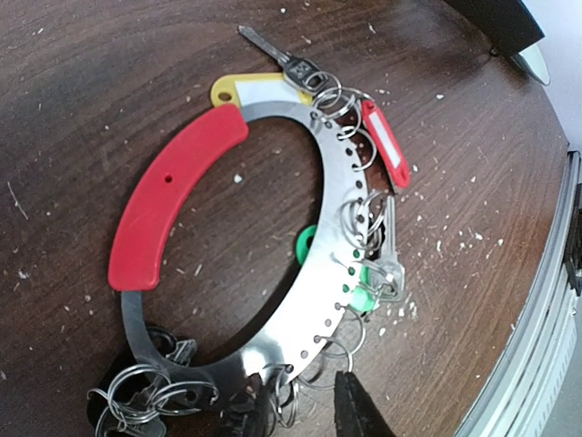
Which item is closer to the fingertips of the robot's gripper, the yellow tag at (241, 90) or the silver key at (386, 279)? the silver key
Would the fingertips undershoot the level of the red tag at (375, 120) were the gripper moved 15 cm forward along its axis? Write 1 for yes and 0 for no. 0
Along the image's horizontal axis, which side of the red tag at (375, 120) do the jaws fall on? left
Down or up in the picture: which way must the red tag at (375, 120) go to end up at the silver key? down
